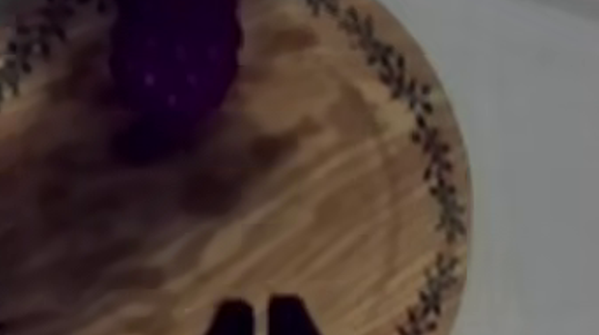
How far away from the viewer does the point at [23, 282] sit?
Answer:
Looks like 32.0cm.
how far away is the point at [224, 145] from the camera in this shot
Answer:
It's about 36.2cm away.
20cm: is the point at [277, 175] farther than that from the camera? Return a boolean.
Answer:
true
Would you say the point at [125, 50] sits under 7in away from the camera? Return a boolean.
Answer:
false
